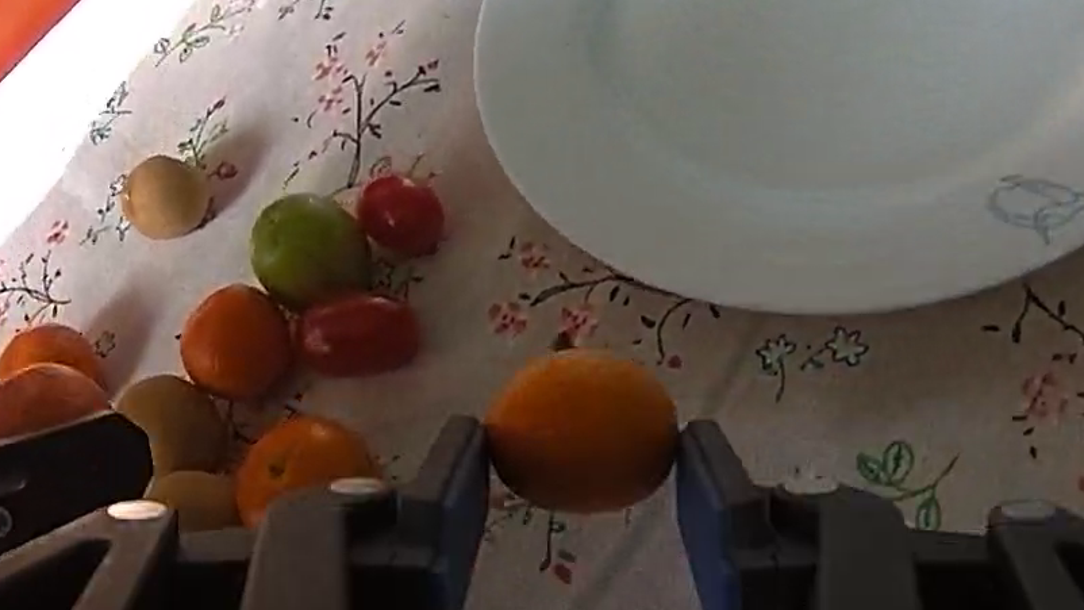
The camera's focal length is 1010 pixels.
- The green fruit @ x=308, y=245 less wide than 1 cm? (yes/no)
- no
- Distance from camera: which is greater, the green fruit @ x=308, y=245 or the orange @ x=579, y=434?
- the green fruit
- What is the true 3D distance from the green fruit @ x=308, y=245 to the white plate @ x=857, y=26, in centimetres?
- 14.9 cm
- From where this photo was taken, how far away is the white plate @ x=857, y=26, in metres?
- 0.248 m
